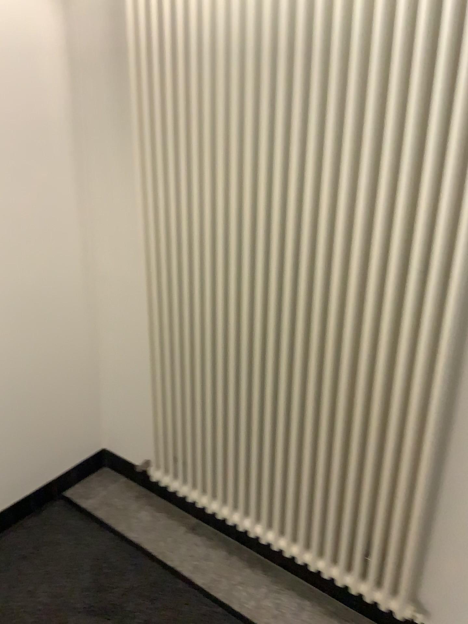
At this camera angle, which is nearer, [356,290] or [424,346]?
[424,346]

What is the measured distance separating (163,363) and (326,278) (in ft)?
2.36

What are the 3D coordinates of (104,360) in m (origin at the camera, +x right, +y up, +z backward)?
(-0.53, -0.23, -2.15)

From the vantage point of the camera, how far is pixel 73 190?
6.33 feet

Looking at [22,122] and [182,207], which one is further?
[22,122]

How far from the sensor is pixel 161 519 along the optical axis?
6.62 feet

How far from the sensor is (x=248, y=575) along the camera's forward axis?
1.77 meters

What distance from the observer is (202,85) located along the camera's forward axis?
1.39 m

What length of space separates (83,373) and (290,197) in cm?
125

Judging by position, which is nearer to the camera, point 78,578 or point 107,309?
point 78,578

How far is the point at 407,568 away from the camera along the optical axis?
1445 millimetres

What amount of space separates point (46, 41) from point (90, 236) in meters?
0.67

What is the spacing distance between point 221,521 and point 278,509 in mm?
323

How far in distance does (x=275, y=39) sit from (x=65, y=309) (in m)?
1.26

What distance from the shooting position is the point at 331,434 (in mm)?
1465

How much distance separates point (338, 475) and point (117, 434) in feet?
3.59

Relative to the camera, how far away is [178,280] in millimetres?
1651

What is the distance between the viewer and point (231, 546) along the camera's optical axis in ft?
6.19

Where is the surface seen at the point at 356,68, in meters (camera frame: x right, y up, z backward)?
(0.27, 0.51, -1.13)

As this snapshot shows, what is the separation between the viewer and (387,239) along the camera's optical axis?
1205 mm

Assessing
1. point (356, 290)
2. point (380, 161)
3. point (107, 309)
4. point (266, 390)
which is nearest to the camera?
point (380, 161)

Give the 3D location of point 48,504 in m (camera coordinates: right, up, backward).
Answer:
(-0.74, -0.80, -2.08)

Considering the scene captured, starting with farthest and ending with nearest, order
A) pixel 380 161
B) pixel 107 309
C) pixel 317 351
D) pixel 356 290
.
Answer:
pixel 107 309, pixel 317 351, pixel 356 290, pixel 380 161
